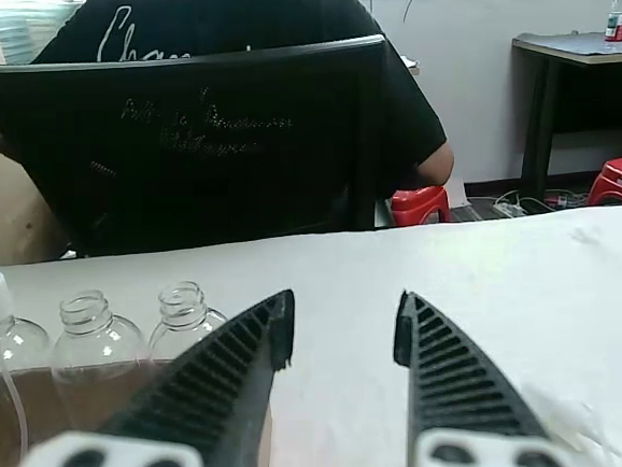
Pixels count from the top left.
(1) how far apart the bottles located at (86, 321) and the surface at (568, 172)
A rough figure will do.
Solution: approx. 221 cm
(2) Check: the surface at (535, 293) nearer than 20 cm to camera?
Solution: no
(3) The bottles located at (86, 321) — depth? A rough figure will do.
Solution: approx. 21 cm
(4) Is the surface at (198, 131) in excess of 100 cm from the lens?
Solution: no
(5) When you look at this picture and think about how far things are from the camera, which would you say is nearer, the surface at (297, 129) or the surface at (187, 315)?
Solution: the surface at (187, 315)
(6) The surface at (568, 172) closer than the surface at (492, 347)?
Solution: no
